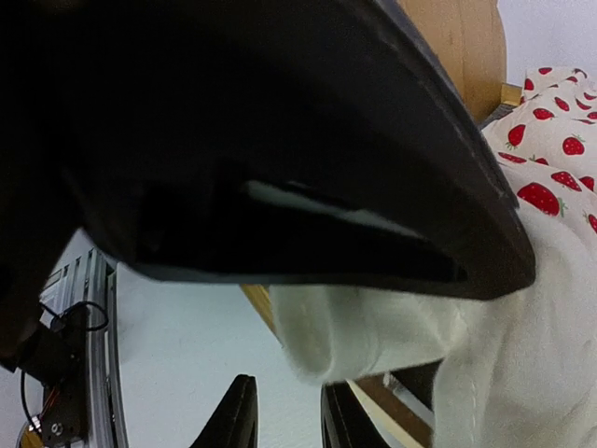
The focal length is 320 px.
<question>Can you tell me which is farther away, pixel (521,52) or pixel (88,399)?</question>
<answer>pixel (521,52)</answer>
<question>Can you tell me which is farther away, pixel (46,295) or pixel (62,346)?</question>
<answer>pixel (46,295)</answer>
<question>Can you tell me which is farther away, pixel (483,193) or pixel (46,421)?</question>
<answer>pixel (46,421)</answer>
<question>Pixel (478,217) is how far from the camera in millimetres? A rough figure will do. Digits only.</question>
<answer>37</answer>
